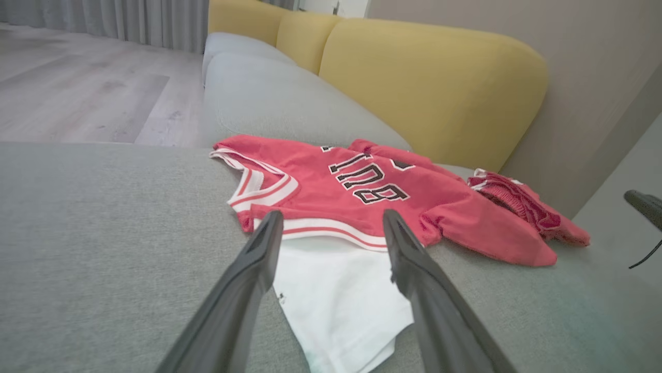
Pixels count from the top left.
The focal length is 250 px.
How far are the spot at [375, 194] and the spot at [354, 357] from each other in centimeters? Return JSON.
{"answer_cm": 19.7}
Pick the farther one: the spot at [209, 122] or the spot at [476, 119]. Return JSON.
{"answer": "spot at [476, 119]"}
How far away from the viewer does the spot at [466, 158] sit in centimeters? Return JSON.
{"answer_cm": 75.2}
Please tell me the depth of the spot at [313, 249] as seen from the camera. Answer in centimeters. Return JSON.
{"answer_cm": 21.6}
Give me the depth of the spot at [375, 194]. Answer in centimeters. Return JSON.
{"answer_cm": 31.8}
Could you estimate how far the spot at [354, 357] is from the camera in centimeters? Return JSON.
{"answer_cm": 15.7}
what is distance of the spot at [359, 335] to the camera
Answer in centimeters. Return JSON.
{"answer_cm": 16.8}
